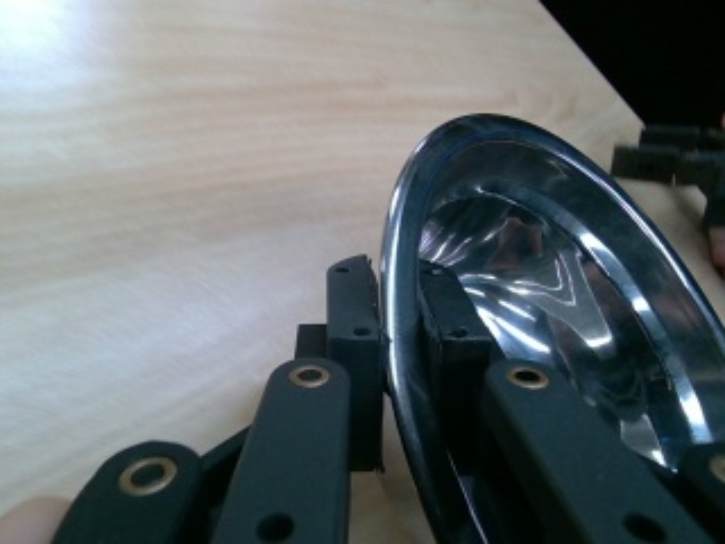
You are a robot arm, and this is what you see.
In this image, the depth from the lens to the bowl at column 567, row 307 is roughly 187 mm.
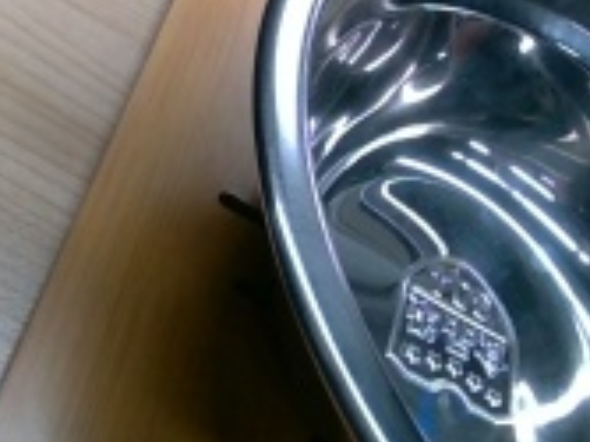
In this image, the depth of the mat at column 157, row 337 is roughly 121 mm.
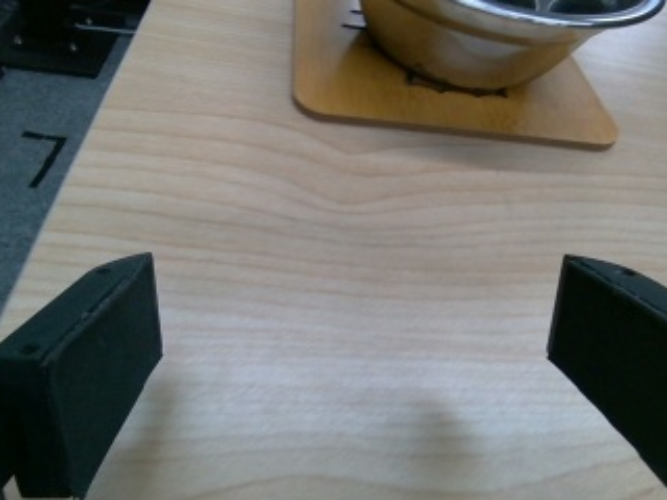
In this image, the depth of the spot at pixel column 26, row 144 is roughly 1012 mm.
